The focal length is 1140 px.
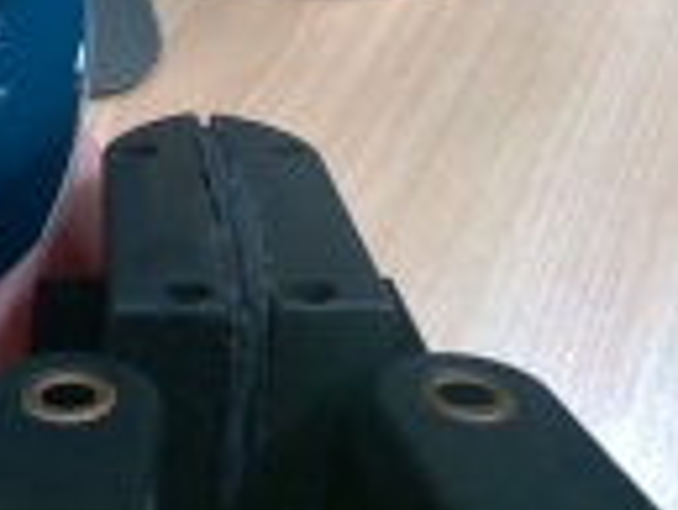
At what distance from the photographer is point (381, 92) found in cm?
25.9

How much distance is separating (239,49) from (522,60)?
68 millimetres

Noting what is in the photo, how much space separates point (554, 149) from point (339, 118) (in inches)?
1.90

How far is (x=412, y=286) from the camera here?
0.768ft

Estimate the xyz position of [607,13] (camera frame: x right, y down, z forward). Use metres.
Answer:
(0.063, -0.059, 0.293)

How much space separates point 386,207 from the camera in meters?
0.24

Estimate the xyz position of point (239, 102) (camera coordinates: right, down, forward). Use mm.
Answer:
(-22, -33, 246)

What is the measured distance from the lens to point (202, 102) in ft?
0.80

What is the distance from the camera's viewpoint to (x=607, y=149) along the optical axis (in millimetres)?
268

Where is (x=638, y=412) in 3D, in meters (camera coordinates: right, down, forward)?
(0.054, 0.029, 0.234)

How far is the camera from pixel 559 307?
0.795ft

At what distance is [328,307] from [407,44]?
195 mm

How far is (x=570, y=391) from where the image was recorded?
9.16 inches

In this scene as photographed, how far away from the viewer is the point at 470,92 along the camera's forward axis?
267mm

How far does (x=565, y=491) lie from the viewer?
70 millimetres
